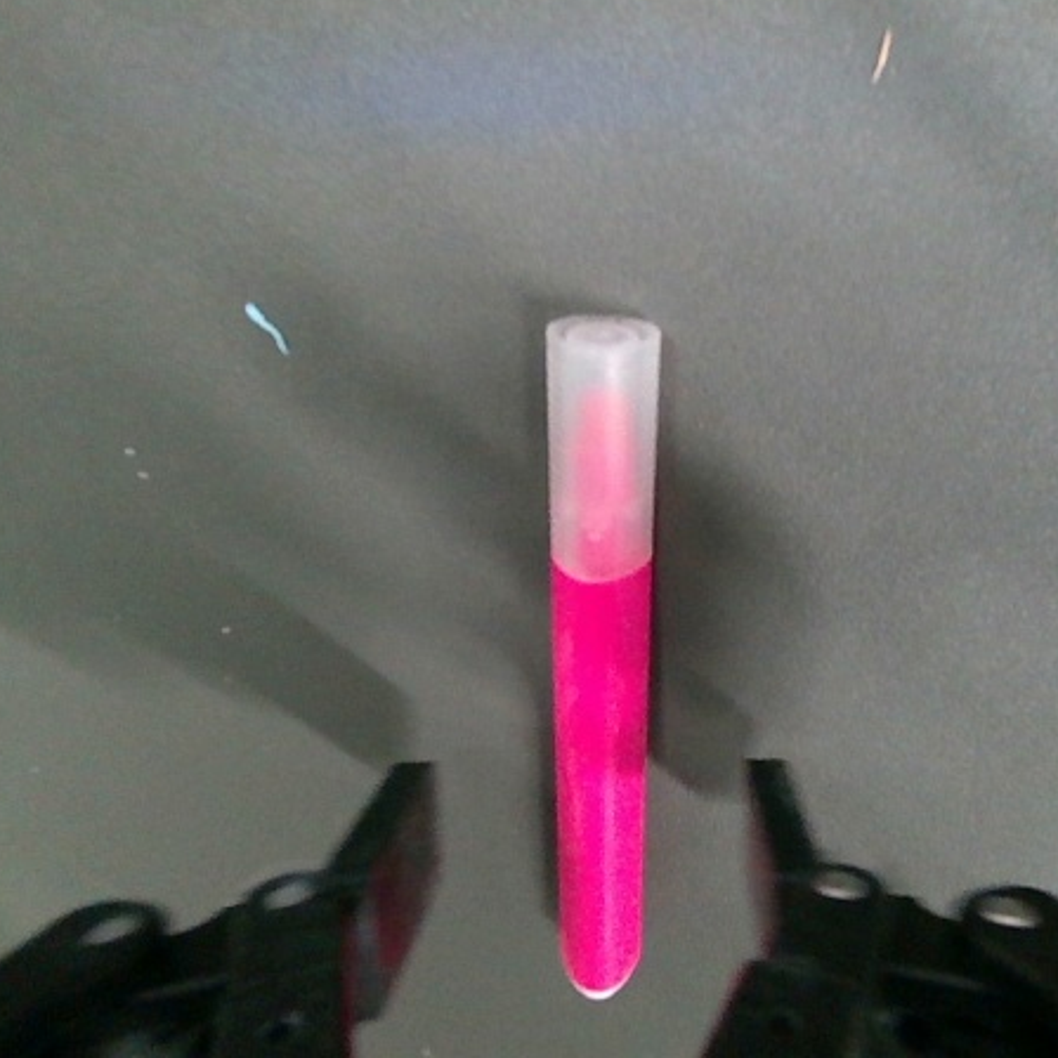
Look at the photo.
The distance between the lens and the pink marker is 15 centimeters.
